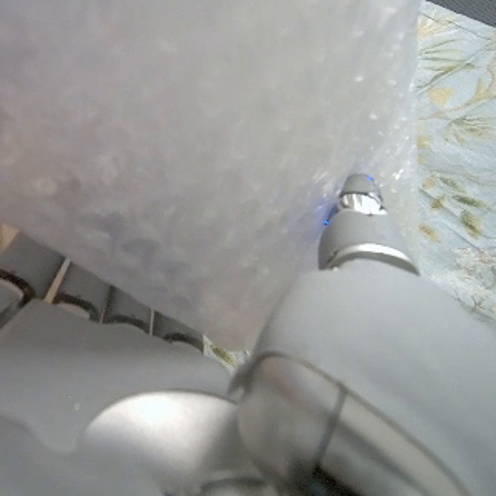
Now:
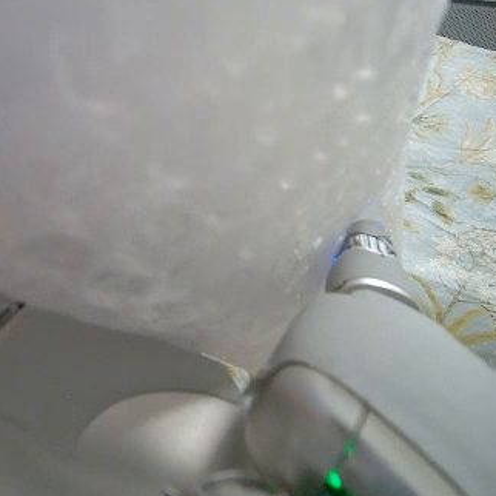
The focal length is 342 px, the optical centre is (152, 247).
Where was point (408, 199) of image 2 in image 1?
[435, 205]
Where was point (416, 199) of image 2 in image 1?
[444, 206]
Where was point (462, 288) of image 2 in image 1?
[478, 306]
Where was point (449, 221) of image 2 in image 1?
[475, 233]
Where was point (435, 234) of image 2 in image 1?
[458, 246]
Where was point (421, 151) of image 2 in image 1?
[458, 156]
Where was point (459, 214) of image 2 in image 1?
[488, 228]
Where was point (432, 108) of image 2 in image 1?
[477, 110]
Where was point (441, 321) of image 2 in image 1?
hidden
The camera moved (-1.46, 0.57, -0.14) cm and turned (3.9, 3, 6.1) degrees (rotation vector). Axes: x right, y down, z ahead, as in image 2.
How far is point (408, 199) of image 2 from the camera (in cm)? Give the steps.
Same point in image 1: (435, 205)
Lens distortion: small
With the camera's turn undone = (435, 205) rotated by (-3.9, -3, -6.1) degrees = (399, 202)
Shift in x = 399 − 408 = -9 px, too small to triangulate
Depth ≈ 56.6 cm
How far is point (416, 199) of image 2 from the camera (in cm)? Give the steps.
Same point in image 1: (444, 206)
Lens distortion: small
With the camera's turn undone = (444, 206) rotated by (-3.9, -3, -6.1) degrees = (408, 202)
Shift in x = 408 − 416 = -8 px, too small to triangulate
Depth ≈ 56.2 cm
